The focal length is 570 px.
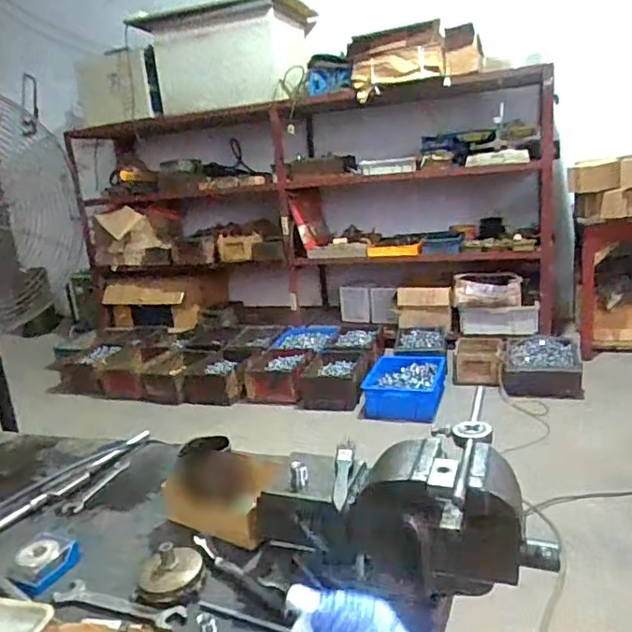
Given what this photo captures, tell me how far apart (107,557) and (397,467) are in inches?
16.75

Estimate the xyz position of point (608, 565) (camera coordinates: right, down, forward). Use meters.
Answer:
(0.786, 0.670, 1.540)

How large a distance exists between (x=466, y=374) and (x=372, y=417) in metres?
0.513

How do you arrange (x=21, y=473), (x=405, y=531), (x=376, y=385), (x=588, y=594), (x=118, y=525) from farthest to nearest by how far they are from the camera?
(x=376, y=385) > (x=588, y=594) > (x=21, y=473) > (x=118, y=525) > (x=405, y=531)

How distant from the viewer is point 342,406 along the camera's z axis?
2627 millimetres

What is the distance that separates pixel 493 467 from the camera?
2.007 ft

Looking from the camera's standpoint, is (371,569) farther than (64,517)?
No

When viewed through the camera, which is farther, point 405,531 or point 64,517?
point 64,517

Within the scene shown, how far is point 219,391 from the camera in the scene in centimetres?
284.1

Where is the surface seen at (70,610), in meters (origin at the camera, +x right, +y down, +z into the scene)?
(-0.285, 0.343, 0.666)

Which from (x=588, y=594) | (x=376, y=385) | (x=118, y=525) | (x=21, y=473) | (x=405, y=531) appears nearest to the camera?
(x=405, y=531)

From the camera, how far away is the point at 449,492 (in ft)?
1.905

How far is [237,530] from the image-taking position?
0.761 meters

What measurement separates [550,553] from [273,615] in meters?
0.306

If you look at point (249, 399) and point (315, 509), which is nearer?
point (315, 509)

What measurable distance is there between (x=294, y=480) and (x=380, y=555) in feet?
0.425

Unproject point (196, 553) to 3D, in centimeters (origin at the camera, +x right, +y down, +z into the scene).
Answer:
(-14.8, 29.5, 71.3)

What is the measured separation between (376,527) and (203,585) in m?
0.221

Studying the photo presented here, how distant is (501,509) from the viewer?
0.574 metres

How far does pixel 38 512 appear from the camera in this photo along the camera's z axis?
2.904ft

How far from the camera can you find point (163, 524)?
0.816 metres

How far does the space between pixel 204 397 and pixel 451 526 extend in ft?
7.862

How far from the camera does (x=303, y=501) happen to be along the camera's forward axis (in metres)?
0.653
